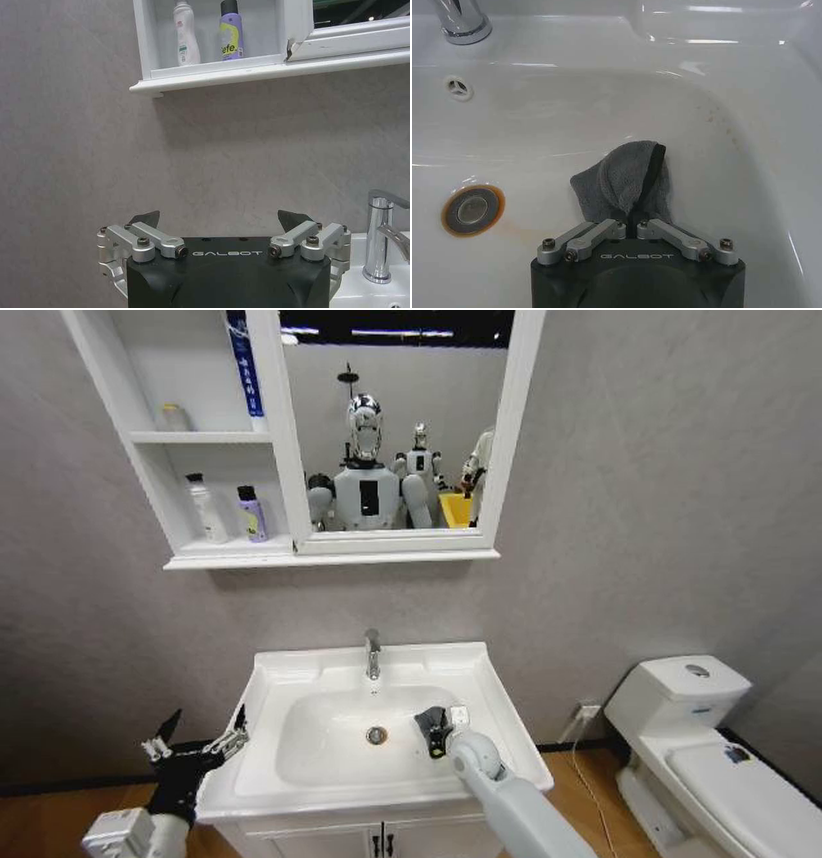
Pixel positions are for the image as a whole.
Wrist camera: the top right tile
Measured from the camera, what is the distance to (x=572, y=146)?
302 mm

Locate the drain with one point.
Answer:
[470,209]

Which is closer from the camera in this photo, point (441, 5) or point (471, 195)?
point (441, 5)

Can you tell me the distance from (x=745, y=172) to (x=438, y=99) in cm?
30.5

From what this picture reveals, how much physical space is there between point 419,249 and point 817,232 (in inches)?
13.68

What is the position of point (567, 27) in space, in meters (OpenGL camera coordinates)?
(-0.056, 0.142, -0.294)

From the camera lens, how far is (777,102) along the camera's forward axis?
21.8 cm

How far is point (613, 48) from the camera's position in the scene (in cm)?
27.3

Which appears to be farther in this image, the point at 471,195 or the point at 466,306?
the point at 471,195

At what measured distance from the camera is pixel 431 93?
0.903 feet

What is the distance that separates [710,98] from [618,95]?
90 millimetres

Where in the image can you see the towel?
[626, 180]

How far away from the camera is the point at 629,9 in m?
0.292

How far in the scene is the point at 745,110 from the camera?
0.703 feet

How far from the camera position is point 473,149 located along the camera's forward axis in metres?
0.313

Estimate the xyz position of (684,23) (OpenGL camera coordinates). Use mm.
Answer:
(71, 137, -276)

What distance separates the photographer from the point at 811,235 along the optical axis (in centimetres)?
15.4

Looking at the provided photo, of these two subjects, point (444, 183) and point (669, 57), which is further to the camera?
point (444, 183)

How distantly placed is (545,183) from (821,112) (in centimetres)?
26.9
